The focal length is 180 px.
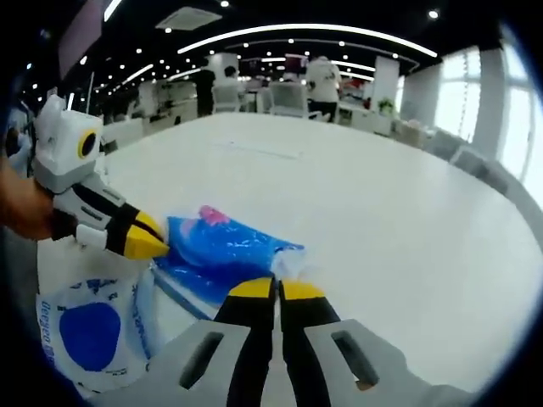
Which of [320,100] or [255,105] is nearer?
[320,100]

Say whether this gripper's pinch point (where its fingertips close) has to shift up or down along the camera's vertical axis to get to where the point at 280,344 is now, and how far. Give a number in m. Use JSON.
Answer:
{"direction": "down", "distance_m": 0.052}

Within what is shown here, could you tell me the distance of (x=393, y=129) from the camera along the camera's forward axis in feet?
8.459

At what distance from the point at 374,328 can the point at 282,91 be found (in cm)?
208.0

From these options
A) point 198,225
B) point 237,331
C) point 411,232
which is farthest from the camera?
point 411,232

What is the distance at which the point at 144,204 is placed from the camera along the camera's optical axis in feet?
0.779

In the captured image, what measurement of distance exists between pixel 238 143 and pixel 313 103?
2.061 m

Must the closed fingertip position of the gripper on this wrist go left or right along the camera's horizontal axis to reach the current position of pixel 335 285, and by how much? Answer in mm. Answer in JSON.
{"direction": "right", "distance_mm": 46}

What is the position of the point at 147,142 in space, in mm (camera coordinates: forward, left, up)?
(550, 501, 224)

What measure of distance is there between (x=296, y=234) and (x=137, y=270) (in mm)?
189

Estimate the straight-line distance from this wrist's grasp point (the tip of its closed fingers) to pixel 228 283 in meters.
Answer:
0.049

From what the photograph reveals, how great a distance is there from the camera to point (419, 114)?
305.7cm

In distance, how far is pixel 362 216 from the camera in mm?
236

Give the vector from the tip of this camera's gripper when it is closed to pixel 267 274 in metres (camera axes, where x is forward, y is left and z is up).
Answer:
(-0.012, 0.016, 0.005)

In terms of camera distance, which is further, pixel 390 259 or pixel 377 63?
pixel 377 63

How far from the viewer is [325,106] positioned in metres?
2.153

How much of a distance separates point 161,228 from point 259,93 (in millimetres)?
3683

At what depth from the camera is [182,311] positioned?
119 millimetres

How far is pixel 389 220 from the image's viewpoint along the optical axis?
0.229 m

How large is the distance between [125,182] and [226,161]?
241mm

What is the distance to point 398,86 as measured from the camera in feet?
11.506

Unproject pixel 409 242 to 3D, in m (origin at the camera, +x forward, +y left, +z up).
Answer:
(0.191, -0.183, -0.057)

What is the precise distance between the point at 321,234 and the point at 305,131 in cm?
54.5

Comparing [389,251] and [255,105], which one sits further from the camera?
[255,105]

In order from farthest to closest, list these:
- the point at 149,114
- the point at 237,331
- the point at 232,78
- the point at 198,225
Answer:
the point at 149,114, the point at 232,78, the point at 198,225, the point at 237,331

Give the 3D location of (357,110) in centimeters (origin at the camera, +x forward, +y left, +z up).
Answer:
(239.5, -130.7, 142.0)

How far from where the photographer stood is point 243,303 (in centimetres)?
8.0
